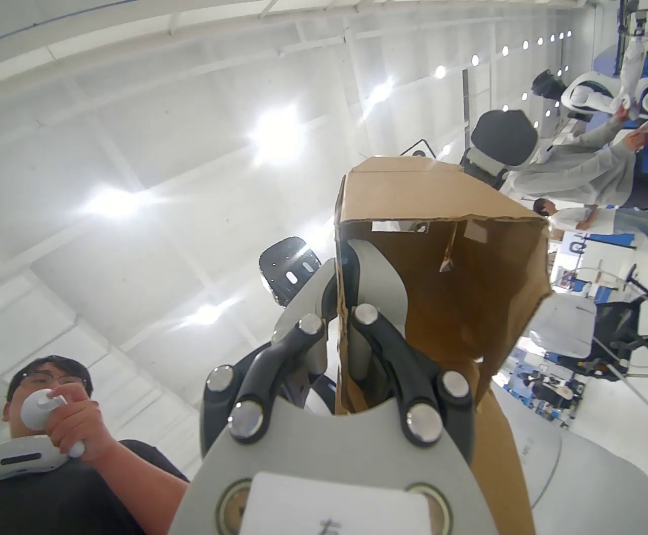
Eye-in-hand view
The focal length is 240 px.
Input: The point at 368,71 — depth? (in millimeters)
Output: It's roughly 3917 millimeters from the lens.
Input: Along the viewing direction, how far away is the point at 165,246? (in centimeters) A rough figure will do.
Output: Approximately 361 centimeters.
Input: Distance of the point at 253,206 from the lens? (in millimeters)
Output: 3742 millimeters or so.
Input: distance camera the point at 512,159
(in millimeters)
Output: Looks like 208 millimeters.
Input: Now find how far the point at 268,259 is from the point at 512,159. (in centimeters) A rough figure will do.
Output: Approximately 54 centimeters.
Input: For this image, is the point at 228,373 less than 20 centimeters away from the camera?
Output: yep
